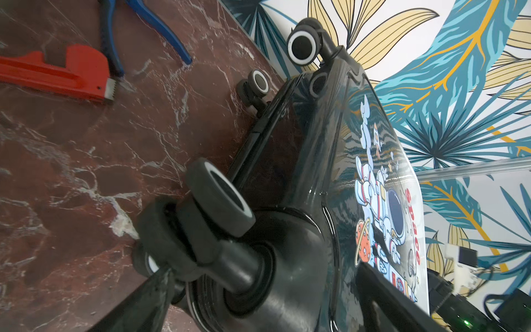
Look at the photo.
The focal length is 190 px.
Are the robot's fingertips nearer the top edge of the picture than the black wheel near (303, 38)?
no
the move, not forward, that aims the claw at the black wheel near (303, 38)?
0.060m to the right, then 0.122m up
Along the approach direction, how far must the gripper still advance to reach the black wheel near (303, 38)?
about 0.276m
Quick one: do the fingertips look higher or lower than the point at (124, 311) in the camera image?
higher
